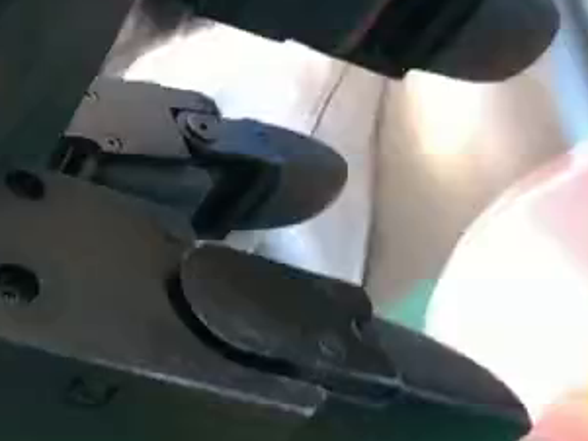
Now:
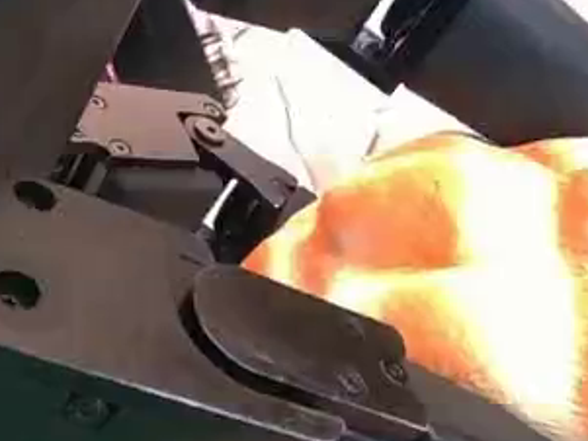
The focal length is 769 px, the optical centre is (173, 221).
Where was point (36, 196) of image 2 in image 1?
on the gripper
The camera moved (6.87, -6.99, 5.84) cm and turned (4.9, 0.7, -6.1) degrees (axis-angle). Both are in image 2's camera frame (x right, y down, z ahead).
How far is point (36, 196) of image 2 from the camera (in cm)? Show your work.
Match in image 1: it moves with the camera, so can't triangulate
Estimated depth ≈ 7.2 cm
